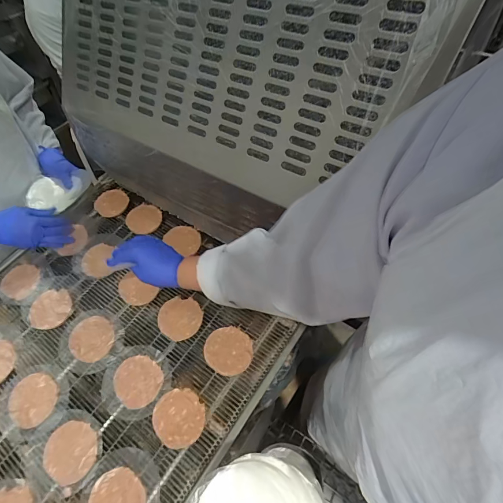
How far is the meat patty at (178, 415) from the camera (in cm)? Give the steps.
Endpoints: (177, 388), (177, 450)
Physical span ≈ 10.1 cm
Apparent span = 450 - 388 = 62 px
Focal length ≈ 330 px
Distance from the camera = focal length · physical span / apparent span = 330 · 10.1 / 62 = 53.8 cm
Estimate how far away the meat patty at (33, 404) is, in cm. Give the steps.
Endpoints: (33, 373), (33, 428)
Physical span ≈ 9.7 cm
Apparent span = 428 - 373 = 55 px
Distance from the camera = focal length · physical span / apparent span = 330 · 9.7 / 55 = 58.2 cm
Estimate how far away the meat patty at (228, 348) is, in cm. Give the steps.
Endpoints: (229, 326), (229, 376)
Physical span ≈ 9.1 cm
Apparent span = 376 - 326 = 50 px
Distance from the camera = focal length · physical span / apparent span = 330 · 9.1 / 50 = 60.1 cm
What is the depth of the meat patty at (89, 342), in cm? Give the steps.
Endpoints: (91, 315), (91, 363)
Physical span ≈ 9.1 cm
Apparent span = 363 - 315 = 48 px
Distance from the camera = focal length · physical span / apparent span = 330 · 9.1 / 48 = 62.6 cm
